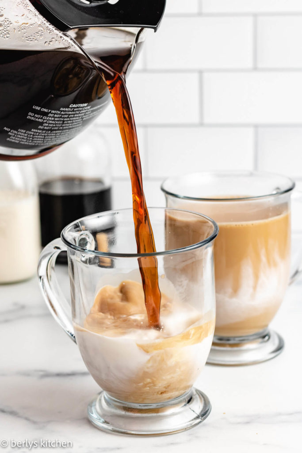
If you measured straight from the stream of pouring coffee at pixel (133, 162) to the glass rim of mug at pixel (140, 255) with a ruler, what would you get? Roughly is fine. 65 millimetres
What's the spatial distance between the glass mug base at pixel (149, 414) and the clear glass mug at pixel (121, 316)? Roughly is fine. 61 millimetres
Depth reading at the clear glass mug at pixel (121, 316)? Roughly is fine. 548 millimetres
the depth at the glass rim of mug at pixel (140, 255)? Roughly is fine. 520 millimetres
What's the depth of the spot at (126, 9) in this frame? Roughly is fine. 530 millimetres
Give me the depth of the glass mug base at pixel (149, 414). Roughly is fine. 557 millimetres
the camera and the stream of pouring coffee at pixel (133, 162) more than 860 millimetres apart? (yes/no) no
